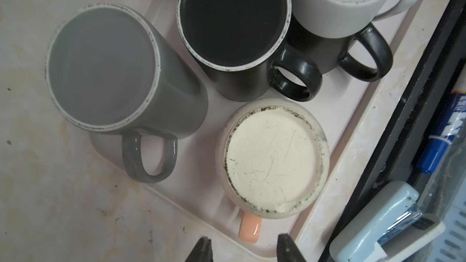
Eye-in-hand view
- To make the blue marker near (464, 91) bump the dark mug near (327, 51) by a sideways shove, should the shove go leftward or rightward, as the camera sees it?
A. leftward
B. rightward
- A
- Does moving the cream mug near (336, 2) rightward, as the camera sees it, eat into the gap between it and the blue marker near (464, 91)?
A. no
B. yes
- B
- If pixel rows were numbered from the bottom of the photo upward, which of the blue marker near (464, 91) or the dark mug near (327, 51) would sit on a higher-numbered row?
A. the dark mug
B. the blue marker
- A
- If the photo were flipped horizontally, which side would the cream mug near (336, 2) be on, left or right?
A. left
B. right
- A
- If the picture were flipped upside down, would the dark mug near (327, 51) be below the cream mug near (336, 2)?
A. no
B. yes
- A
